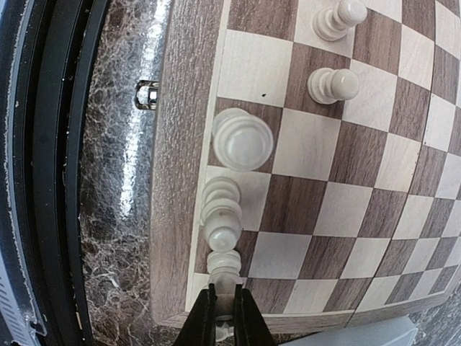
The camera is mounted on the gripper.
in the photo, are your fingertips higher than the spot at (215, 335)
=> yes
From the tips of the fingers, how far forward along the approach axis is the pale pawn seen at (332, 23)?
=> 3.9 centimetres
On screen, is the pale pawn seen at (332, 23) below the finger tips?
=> no
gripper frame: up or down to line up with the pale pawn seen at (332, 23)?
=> up
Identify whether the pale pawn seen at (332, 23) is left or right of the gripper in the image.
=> right
